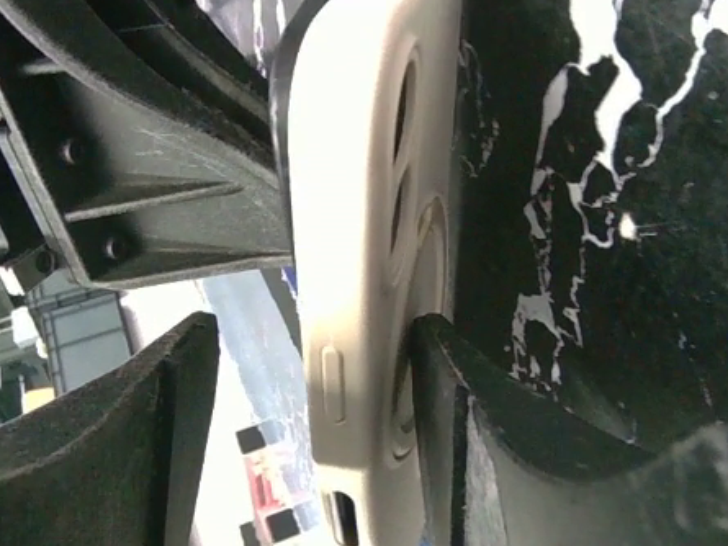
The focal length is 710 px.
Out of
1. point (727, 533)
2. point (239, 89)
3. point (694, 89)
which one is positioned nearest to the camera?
point (727, 533)

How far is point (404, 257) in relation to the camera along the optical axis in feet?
0.415

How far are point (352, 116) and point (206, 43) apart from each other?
10.2 centimetres

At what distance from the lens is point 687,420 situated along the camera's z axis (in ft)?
0.397

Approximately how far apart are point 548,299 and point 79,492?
0.105 m

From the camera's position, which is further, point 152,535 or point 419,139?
point 419,139

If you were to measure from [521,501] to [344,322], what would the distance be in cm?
5.5

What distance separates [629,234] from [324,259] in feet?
0.171

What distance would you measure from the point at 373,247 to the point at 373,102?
23 millimetres

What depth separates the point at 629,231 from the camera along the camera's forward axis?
0.395ft

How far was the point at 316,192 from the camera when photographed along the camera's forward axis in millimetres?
106

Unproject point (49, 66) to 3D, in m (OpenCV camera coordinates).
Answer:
(-0.077, -0.051, 0.169)

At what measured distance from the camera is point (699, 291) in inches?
4.32

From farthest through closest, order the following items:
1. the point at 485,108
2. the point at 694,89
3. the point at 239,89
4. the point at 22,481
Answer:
1. the point at 239,89
2. the point at 485,108
3. the point at 694,89
4. the point at 22,481

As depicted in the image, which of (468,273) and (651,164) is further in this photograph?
(468,273)

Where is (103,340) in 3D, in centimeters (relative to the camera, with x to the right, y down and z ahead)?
(-101.4, 26.2, 274.8)

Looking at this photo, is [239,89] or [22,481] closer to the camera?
[22,481]

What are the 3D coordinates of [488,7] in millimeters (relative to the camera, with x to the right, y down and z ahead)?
(25, -53, 139)

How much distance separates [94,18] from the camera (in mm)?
168

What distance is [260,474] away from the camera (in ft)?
2.668

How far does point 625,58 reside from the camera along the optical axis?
0.109 meters

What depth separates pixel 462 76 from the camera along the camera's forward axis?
15.7 centimetres

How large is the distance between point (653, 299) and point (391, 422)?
0.051 m
